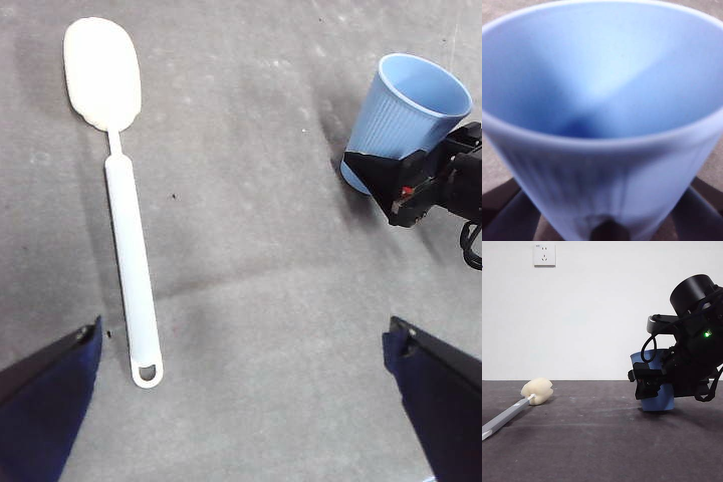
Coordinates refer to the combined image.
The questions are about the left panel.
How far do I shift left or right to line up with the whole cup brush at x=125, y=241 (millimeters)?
left: 82 mm
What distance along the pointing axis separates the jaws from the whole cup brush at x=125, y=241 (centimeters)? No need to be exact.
18 cm
